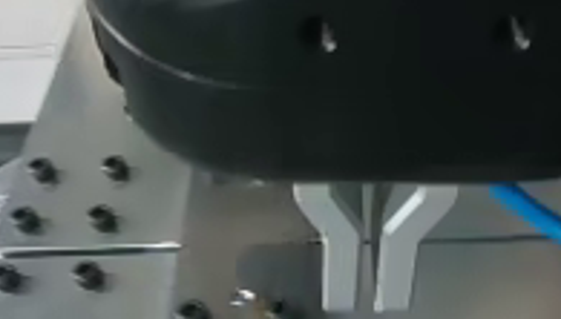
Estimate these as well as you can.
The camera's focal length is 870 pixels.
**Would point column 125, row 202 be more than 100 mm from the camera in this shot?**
Yes

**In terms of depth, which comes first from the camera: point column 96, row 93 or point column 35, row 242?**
Closer: point column 35, row 242

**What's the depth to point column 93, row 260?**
About 323 mm from the camera.

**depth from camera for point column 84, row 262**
Approximately 317 mm.

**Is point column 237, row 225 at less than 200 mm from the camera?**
No

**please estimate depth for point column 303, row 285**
It's roughly 299 mm from the lens.

